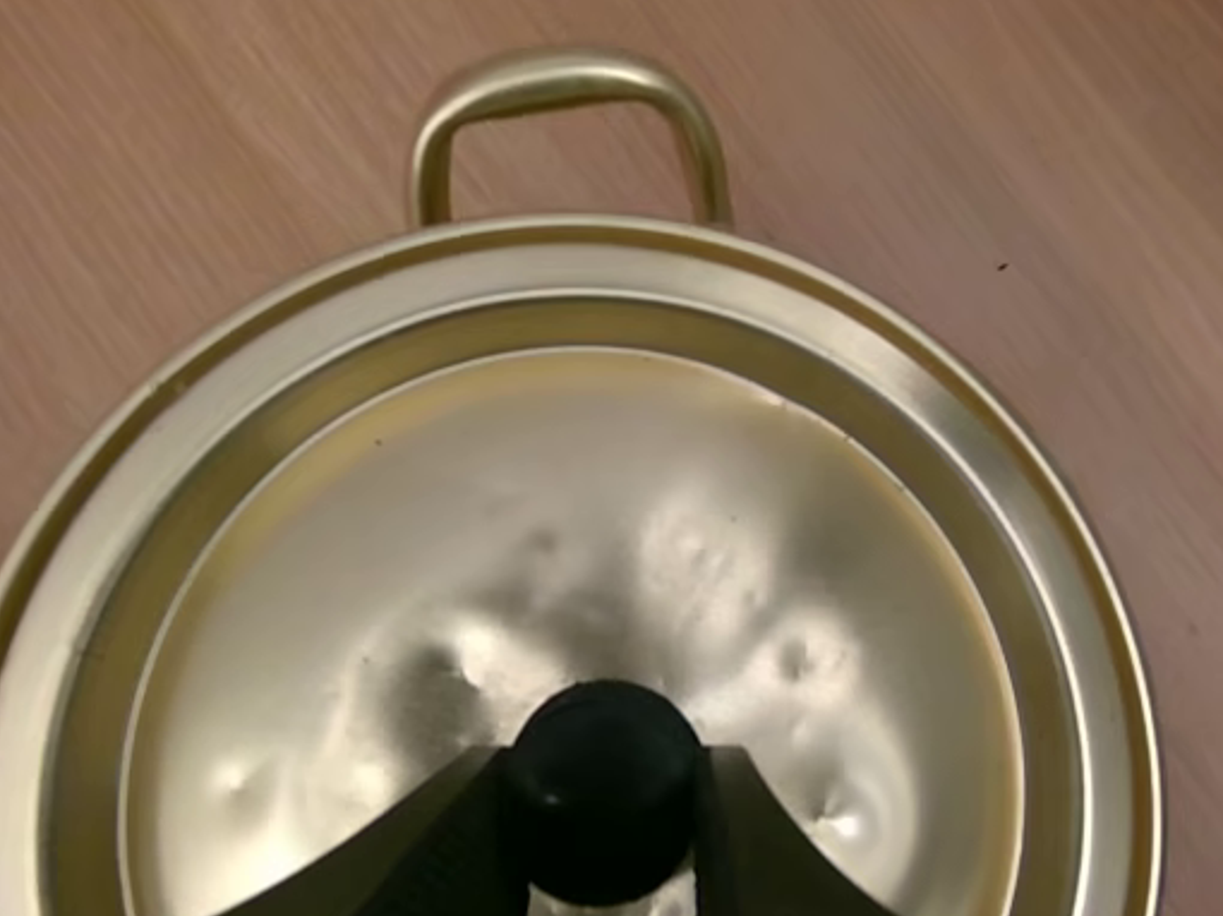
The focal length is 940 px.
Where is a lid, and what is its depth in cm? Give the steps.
Location: (502, 463)
Opposite edges: (34, 522), (1096, 550)
Size in the image = sqrt((1096 - 34)^2 + (550 - 522)^2) = 1062 px
Physical size: about 16.0 cm
Depth = focal length * physical size / size in the image = 940 * 16.0 / 1062 = 14.2 cm
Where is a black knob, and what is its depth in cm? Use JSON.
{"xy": [603, 758], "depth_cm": 11.7}
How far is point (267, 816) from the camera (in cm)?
13.9
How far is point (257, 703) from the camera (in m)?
0.141
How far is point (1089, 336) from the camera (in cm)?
24.6
